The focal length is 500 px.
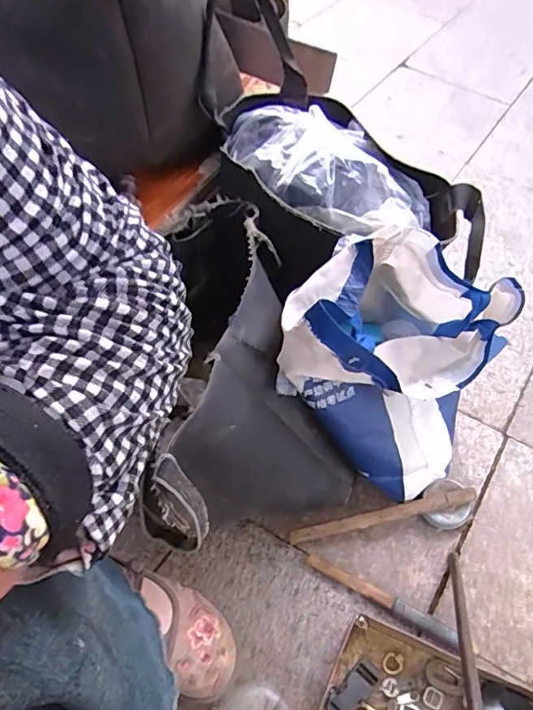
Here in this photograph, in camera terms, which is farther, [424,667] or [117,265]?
[424,667]

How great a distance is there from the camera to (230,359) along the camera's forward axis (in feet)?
1.520

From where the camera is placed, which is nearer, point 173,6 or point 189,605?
point 189,605

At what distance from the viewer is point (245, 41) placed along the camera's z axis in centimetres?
94.7

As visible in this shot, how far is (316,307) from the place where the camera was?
42.7 centimetres

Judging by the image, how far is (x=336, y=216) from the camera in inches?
22.71

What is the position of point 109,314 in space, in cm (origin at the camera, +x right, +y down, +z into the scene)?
(-5.9, -1.4, 21.0)

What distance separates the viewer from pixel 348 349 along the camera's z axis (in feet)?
1.407

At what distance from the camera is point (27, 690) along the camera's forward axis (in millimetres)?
164

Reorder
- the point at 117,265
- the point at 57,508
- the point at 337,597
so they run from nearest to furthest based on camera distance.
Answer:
the point at 57,508, the point at 117,265, the point at 337,597

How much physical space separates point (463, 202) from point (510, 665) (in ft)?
1.766

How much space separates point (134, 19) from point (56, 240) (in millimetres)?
423

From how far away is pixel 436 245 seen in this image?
0.477m

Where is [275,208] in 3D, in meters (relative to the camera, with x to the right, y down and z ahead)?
(0.015, -0.154, 0.576)

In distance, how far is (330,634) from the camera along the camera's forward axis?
0.502 meters

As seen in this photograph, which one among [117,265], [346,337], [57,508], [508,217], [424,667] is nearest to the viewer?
[57,508]

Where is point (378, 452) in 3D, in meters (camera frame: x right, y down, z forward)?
(0.123, 0.107, 0.523)

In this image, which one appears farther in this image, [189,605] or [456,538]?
[456,538]

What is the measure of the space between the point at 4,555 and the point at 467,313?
1.495 feet

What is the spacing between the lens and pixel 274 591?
534mm

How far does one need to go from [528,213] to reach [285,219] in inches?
23.30

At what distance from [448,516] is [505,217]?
2.109ft

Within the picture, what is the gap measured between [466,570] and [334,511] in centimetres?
17.1
